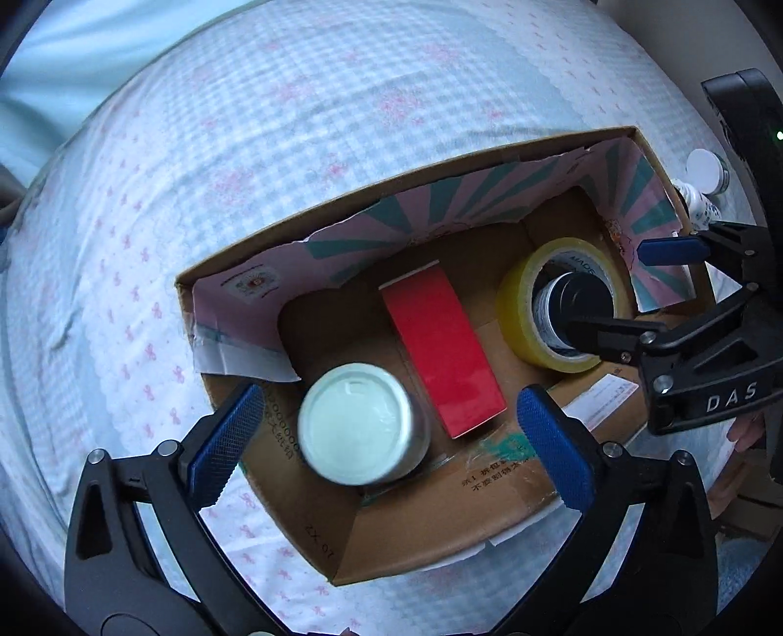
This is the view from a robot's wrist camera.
<question>Is a left pan the correct fix for the black-capped bottle at pixel [585, 306] being off-centre?</question>
<answer>no</answer>
<question>To put the black-capped bottle at pixel [585, 306] at the image centre by sliding the object itself, should it move left or right?</question>
<answer>left</answer>
